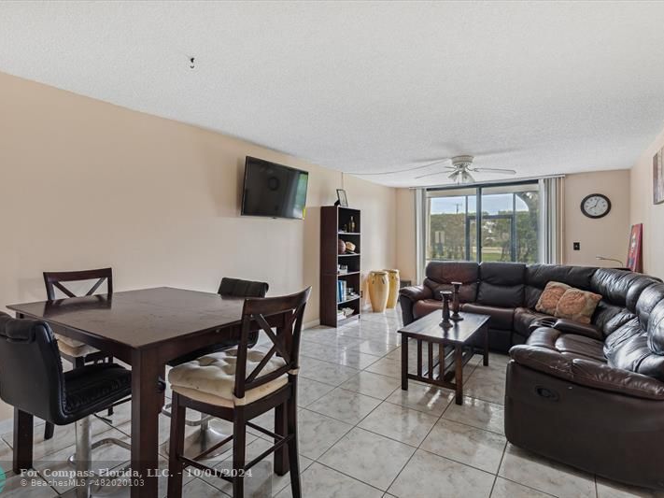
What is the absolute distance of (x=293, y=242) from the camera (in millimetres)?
4696

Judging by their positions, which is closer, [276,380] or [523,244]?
[276,380]

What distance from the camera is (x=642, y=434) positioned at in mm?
1673

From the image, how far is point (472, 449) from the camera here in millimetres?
2101

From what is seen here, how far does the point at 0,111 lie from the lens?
235cm

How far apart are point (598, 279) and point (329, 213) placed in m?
3.33

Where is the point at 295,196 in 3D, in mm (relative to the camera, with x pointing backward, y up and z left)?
(-4433, 661, 457)

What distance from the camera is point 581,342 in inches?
112

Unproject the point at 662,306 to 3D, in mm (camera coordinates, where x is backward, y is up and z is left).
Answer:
(-2096, -358, -2042)

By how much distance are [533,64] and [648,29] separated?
0.53 m

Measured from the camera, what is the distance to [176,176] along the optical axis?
3311 millimetres

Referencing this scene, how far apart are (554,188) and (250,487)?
6072 millimetres

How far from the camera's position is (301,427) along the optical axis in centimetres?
238

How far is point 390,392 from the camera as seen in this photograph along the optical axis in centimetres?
289

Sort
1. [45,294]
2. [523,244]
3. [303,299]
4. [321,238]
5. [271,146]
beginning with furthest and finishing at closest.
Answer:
1. [523,244]
2. [321,238]
3. [271,146]
4. [45,294]
5. [303,299]

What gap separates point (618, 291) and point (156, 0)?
160 inches

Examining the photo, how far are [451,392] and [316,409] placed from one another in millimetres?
1156

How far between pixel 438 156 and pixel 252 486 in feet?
13.0

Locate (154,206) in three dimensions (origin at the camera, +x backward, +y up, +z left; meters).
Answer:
(-3.14, 0.37, 1.57)

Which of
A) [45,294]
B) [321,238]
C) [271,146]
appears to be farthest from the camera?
[321,238]

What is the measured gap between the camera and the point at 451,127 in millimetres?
3302

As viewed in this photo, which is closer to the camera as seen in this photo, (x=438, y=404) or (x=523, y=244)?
(x=438, y=404)

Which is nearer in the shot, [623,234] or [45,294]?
[45,294]
